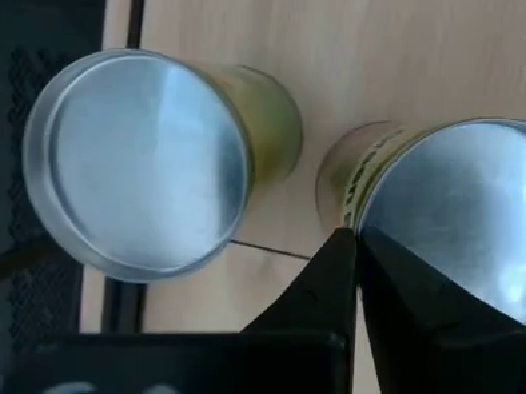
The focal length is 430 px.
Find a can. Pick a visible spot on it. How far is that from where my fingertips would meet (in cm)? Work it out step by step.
Where the fingertips would meet: at (356, 247), depth ≈ 11.0 cm
Can: at (162, 135), depth ≈ 12.2 cm
Forward = object depth - fingertip depth = 12.2 - 11.0 = 1.2 cm
Right of the fingertips ≈ -5.4 cm
Down from the fingertips ≈ -2.9 cm
Straight-line distance = √(forward² + right² + down²) = √(1.2² + (-5.4)² + (-2.9)²) = 6.2 cm
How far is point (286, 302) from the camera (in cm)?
6.7
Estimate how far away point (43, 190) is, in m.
0.13
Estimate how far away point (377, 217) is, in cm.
11.7
